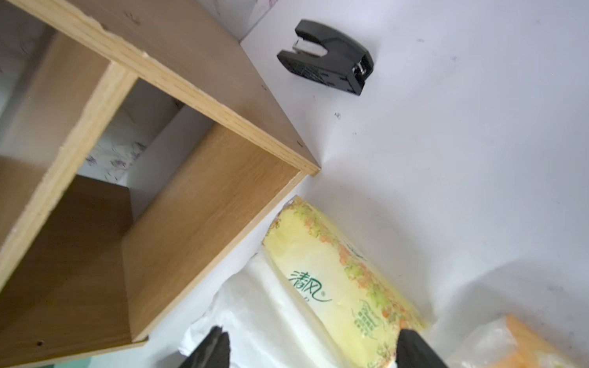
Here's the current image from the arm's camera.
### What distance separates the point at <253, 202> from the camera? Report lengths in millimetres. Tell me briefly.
The camera is 274 millimeters from the point at <253, 202>.

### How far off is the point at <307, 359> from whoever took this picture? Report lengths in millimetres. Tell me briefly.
Around 161 millimeters.

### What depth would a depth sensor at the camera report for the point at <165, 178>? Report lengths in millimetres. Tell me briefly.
The point at <165, 178> sits about 416 millimeters away.

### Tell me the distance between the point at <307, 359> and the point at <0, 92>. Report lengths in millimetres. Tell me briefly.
Roughly 541 millimeters.

